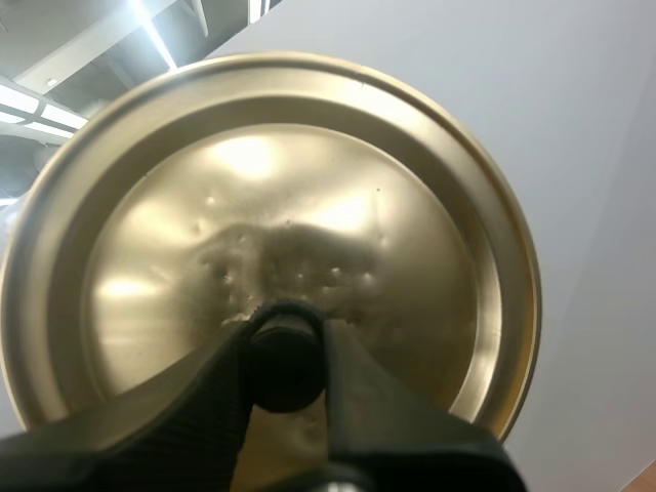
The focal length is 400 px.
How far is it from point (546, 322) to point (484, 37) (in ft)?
1.129

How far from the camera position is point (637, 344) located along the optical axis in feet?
1.764

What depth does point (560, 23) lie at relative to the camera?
16.91 inches

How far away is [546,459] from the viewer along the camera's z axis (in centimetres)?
53.7

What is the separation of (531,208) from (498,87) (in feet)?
0.470

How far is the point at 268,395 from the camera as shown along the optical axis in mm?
114

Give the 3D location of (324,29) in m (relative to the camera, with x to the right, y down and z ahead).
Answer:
(-0.010, -0.203, 0.372)

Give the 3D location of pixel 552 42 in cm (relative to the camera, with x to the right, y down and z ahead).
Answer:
(23.9, -22.2, 43.2)

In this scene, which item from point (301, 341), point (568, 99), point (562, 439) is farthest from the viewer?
point (562, 439)

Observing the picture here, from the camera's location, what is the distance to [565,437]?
537 mm

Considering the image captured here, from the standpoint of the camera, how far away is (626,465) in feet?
1.872

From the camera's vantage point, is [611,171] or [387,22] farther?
[611,171]

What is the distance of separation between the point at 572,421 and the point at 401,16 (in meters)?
0.551

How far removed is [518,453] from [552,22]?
1.732ft

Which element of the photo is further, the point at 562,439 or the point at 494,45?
the point at 562,439

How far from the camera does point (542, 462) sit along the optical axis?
53.6cm

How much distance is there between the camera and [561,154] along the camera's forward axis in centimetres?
46.3

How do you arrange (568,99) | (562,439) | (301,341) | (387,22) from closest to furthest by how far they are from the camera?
(301,341) → (387,22) → (568,99) → (562,439)

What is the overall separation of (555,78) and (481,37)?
104 millimetres

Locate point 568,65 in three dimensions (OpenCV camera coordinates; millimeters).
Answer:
(262, -202, 443)

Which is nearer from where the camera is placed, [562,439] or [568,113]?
[568,113]

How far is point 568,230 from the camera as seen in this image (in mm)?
483

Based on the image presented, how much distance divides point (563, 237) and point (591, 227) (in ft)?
0.142
